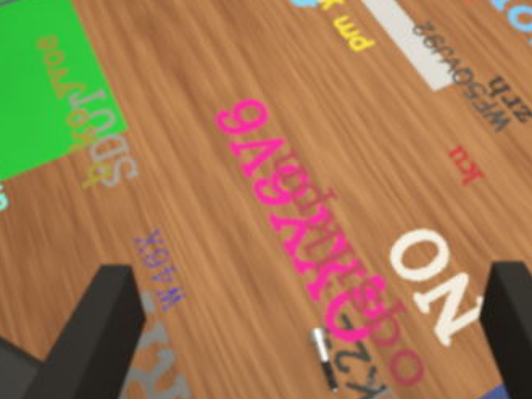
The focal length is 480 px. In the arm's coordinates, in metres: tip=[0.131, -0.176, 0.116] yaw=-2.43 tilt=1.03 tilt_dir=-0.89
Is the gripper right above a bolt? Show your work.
Bolt: pixel (323, 356)
Where the gripper would land, going straight down: (303, 328)
Gap right in the picture ≈ 0.006 m
Gap up in the picture ≈ -0.011 m
Picture right, in the arm's axes = (cos(yaw), sin(yaw)) = (cos(-2.43), sin(-2.43)) = (-0.757, -0.653)
Picture up, in the arm's axes = (-sin(yaw), cos(yaw)) = (0.653, -0.757)
Move = gap right × picture right + gap up × picture up = 0.006 × (-0.757, -0.653) + (-0.011) × (0.653, -0.757) = (-0.012, 0.004) m
Goal = tip + move = (0.131, -0.176) + (-0.012, 0.004) = (0.119, -0.172) m
Distance to move = √((-0.012)² + 0.004²) = 0.013 m
Lined up (within 0.02 m)? 0.013 < 0.02, so yes
